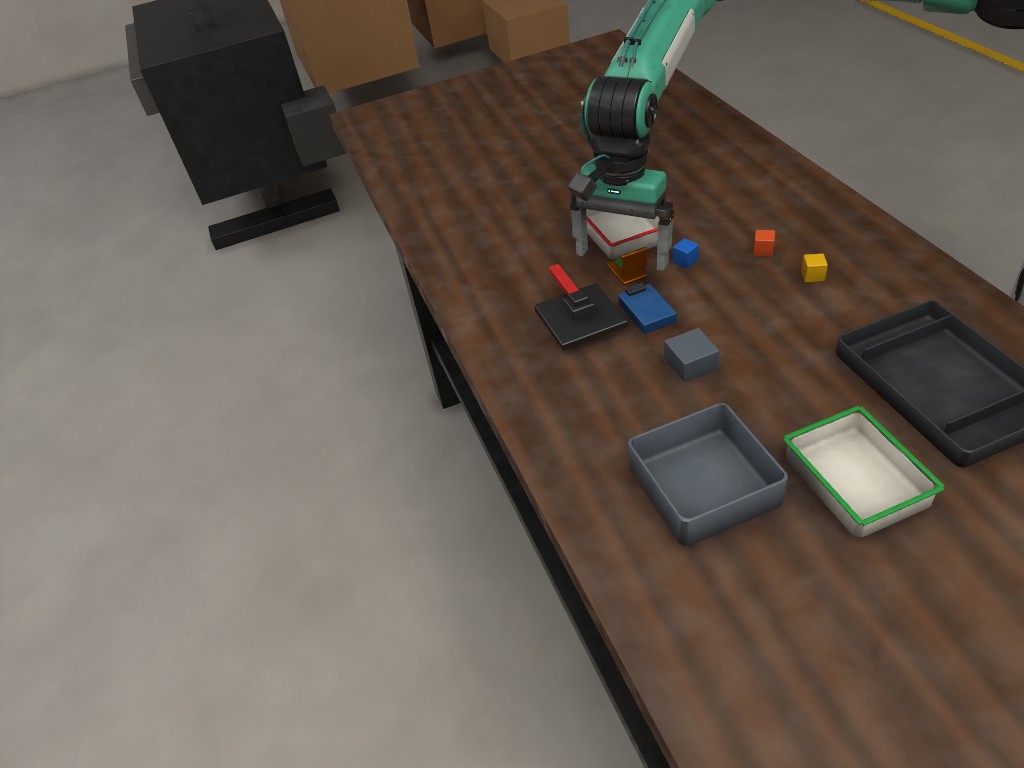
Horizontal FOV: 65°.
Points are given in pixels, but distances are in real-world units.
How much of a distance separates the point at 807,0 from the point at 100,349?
11.665 feet

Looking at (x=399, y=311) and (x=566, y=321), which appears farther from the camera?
(x=399, y=311)

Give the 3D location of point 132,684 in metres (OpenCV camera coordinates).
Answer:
(-0.840, 0.665, 1.770)

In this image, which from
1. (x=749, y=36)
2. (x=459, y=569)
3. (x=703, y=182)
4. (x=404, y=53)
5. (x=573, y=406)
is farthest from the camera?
(x=749, y=36)

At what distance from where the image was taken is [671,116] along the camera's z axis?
1.532 metres

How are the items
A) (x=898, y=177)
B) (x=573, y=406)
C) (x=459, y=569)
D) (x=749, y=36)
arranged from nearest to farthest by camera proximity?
(x=573, y=406)
(x=459, y=569)
(x=898, y=177)
(x=749, y=36)

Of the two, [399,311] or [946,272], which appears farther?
[399,311]

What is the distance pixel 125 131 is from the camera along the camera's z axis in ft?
12.645

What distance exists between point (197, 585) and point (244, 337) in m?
0.927

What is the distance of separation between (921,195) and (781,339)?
6.511ft

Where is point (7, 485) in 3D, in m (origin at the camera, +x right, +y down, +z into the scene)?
(-1.424, 0.287, 2.258)

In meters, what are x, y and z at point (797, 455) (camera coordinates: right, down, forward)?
(0.316, 0.079, 0.884)

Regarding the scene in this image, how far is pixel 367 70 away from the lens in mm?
3377

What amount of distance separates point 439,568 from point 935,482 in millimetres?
1256

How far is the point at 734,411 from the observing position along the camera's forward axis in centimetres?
98.7

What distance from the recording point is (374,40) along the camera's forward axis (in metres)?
3.310

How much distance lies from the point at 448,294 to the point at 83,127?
3.574m

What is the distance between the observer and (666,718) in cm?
73.5

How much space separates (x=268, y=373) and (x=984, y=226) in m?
2.283

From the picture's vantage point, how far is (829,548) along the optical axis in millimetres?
837

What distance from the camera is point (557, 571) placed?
60.49 inches

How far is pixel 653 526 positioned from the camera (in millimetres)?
884

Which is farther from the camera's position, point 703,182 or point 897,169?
point 897,169
